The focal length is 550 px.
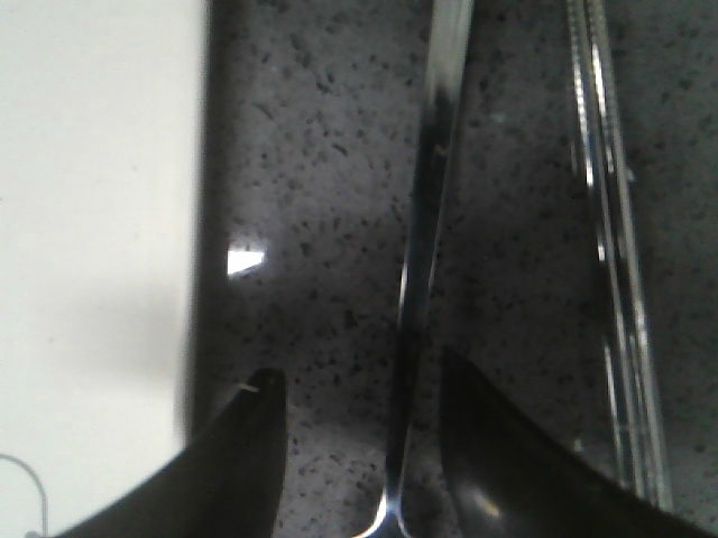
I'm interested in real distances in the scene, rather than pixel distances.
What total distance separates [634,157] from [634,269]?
0.086 feet

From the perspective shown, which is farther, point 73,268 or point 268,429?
point 73,268

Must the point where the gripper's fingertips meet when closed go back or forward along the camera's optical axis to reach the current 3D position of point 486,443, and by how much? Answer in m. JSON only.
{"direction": "back", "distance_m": 0.033}

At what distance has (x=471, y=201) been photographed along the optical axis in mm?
129

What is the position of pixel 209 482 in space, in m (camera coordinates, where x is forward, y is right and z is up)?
(0.073, -0.019, -0.030)

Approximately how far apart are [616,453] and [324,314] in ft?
0.267

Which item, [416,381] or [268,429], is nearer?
[268,429]

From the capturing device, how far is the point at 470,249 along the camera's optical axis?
131 mm

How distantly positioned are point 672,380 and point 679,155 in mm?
54

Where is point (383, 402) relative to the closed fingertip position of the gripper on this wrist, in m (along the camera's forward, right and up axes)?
(0.023, 0.004, -0.005)

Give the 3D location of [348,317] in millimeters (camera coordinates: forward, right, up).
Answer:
(135, -2, -15)

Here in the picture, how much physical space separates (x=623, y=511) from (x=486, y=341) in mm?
72

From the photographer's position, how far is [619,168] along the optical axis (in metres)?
0.127

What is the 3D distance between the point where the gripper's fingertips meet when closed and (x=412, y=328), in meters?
0.026

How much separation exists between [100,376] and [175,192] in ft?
0.166

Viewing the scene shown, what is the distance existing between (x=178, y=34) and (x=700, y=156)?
0.119 metres

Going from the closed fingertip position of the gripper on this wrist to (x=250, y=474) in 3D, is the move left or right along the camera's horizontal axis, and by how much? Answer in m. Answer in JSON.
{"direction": "left", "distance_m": 0.019}

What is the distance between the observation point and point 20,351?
13.7 cm

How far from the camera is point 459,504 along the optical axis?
0.103 metres

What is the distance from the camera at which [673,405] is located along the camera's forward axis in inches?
5.42

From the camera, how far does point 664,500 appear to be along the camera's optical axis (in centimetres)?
14.3

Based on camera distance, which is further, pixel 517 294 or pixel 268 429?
pixel 517 294

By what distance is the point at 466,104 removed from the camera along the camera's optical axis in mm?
125

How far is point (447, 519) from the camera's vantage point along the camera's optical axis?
0.476ft

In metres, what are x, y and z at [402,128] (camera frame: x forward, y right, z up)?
(0.126, 0.011, 0.029)
